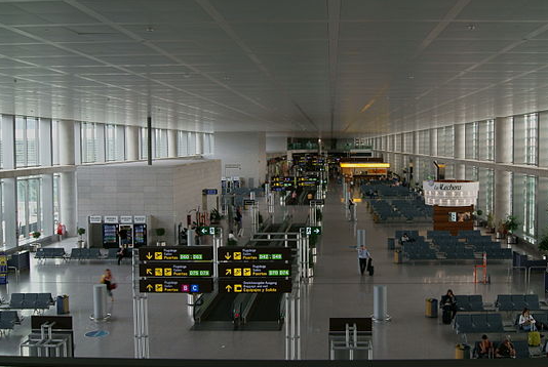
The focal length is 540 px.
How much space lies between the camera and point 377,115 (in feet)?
106

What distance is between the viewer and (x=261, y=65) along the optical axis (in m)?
12.8

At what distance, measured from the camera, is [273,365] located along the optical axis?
8.75 feet

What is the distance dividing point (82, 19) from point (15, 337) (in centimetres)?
1200

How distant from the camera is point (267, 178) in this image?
66.1 m

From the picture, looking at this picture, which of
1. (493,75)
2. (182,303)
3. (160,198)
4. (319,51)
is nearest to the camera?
(319,51)

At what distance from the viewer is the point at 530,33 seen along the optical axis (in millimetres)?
8530

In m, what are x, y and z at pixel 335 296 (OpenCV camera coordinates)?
(2.21, 4.06, 19.50)

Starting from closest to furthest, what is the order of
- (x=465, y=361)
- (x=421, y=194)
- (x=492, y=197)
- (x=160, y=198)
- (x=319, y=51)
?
(x=465, y=361) → (x=319, y=51) → (x=160, y=198) → (x=492, y=197) → (x=421, y=194)

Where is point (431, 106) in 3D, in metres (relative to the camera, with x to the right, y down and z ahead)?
(7.27, -3.58, 24.45)

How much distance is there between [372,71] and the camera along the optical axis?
44.6 ft

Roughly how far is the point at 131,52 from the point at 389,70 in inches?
240

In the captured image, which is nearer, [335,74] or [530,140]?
[335,74]

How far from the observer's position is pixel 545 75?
13.4 metres

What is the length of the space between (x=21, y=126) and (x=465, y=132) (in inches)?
1232

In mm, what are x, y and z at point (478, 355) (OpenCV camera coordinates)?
(4831, 4054, 12570)

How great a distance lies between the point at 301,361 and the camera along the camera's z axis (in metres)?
2.80

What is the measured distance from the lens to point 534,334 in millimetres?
14060

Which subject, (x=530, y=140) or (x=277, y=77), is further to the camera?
(x=530, y=140)

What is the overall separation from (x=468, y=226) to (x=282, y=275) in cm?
2302

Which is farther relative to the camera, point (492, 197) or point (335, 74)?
point (492, 197)

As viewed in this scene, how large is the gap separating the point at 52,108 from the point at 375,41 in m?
19.4

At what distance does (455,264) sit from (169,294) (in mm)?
13476
